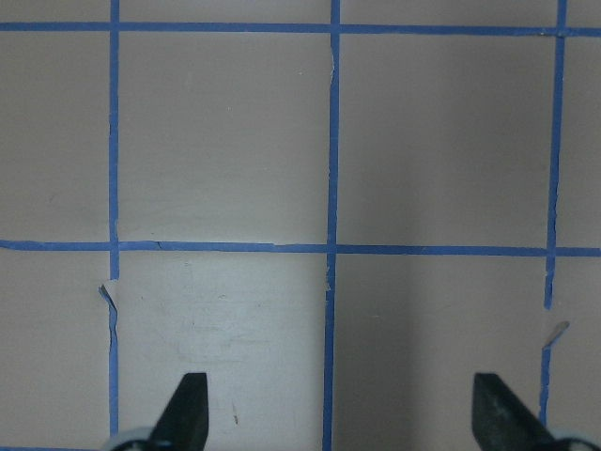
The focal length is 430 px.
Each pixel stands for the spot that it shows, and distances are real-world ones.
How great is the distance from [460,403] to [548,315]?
0.455ft

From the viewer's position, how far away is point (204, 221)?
0.478 m

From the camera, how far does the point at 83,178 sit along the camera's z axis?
1.564 ft

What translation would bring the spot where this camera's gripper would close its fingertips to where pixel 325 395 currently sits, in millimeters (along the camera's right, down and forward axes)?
(11, 133, 327)

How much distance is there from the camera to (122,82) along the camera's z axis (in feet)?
1.546

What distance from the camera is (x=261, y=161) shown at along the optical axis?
473mm

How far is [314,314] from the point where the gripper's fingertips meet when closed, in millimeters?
324

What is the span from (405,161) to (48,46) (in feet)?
1.336

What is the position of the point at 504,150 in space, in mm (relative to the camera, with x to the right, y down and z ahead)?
(217, -80, 472)

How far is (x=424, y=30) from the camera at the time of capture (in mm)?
466

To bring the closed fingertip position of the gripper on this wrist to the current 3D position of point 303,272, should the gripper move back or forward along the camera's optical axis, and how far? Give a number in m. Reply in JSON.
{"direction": "forward", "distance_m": 0.319}

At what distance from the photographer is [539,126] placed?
47.0 centimetres

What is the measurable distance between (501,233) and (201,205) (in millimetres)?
331

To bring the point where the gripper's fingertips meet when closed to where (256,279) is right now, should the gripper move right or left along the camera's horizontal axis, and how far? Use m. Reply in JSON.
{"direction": "left", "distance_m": 0.065}

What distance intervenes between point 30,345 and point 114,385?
0.342 ft

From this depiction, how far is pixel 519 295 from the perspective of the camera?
479 mm

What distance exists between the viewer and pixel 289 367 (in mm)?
486

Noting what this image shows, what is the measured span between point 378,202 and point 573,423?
0.333m

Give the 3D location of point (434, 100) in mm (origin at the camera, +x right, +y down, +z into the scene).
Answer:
(140, -135, 469)

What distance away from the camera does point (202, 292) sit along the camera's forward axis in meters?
0.482

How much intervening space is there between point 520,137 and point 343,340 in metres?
0.295

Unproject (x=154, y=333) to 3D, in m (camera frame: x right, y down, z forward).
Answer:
(-0.168, 0.121, 0.485)
